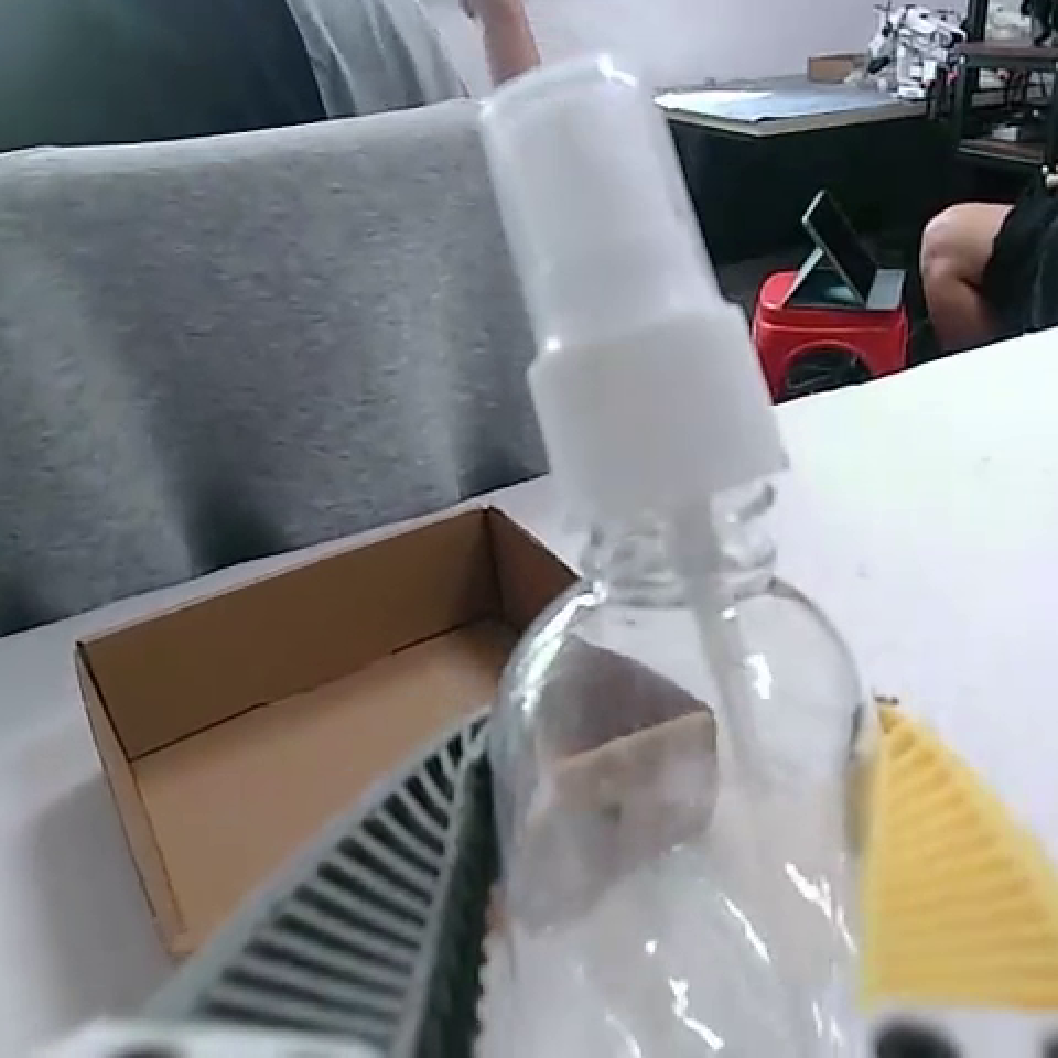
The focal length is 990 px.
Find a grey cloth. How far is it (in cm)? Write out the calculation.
Location: (195, 331)
Opposite edges: (190, 141), (238, 560)
Size in the image = √((238 - 190)² + (560 - 141)²) = 422 px
Physical size ≈ 19.4 cm
Distance = focal length · physical size / size in the image = 990 · 19.4 / 422 = 45.5 cm
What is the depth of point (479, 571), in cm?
42.7
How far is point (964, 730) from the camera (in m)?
0.351
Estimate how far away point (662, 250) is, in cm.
9.6
